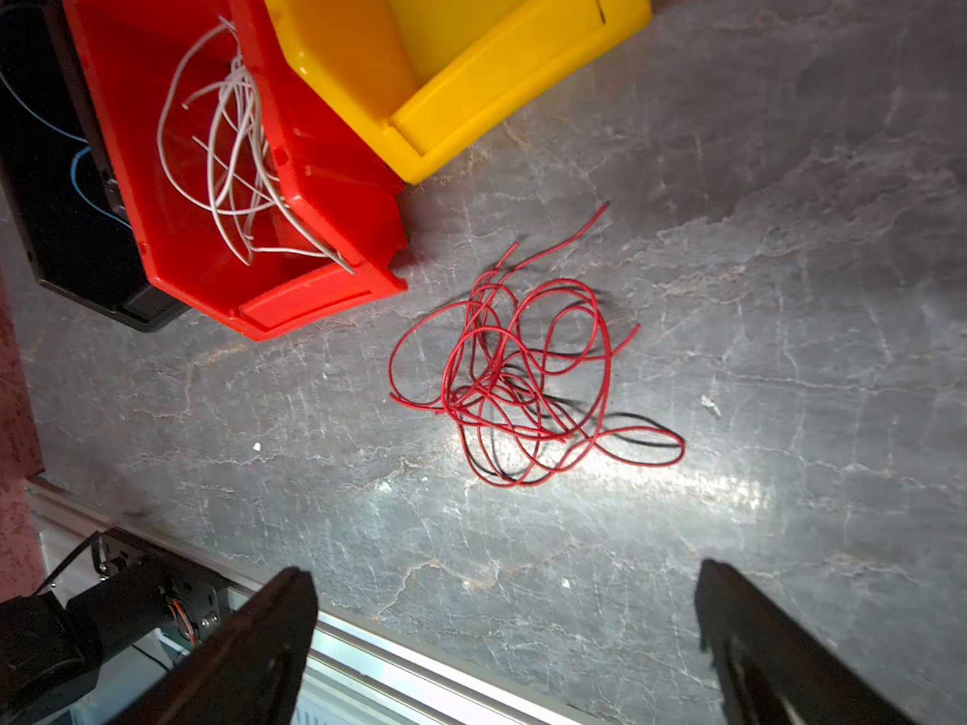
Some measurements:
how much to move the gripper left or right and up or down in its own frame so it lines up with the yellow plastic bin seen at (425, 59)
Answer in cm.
Left by 4.0 cm, up by 11.6 cm.
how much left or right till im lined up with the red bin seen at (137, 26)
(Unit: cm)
Left by 19.9 cm.
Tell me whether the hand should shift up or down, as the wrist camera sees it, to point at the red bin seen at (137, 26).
Up.
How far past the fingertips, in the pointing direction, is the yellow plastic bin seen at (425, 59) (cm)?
19.3 cm.
